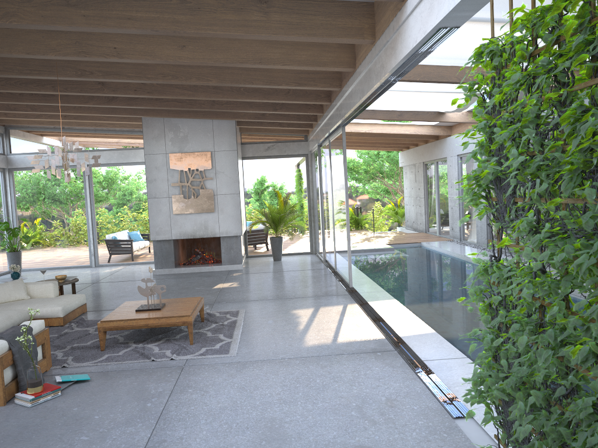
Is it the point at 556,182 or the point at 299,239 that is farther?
the point at 299,239

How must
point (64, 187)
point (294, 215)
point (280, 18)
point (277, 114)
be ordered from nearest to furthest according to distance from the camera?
1. point (280, 18)
2. point (277, 114)
3. point (294, 215)
4. point (64, 187)

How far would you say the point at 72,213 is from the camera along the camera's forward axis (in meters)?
13.5

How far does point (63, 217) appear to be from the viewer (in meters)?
13.5

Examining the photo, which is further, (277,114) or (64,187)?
(64,187)

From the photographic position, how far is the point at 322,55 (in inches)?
248

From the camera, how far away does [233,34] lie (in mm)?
5073

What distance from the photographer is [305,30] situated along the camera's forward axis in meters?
5.11

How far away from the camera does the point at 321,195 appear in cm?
1199

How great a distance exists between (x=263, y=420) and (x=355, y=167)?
19.6 meters

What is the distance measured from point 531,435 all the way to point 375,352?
2.88 meters

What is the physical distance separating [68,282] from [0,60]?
133 inches

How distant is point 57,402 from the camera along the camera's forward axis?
14.4 ft

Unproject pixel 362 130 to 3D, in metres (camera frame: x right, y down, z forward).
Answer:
(1.85, -2.74, 15.13)

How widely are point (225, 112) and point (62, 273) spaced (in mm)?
5801

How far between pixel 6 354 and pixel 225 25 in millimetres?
3597

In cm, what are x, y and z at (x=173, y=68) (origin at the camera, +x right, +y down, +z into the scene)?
(-178, -221, 734)

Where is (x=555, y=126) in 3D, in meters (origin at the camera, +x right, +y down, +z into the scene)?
(1.02, -0.39, 2.06)

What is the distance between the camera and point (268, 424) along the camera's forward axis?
3753 mm

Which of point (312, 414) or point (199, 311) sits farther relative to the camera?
point (199, 311)

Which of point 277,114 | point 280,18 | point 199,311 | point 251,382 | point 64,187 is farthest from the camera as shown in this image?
point 64,187

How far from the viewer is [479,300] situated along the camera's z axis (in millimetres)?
2763

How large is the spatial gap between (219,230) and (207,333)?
18.0 feet
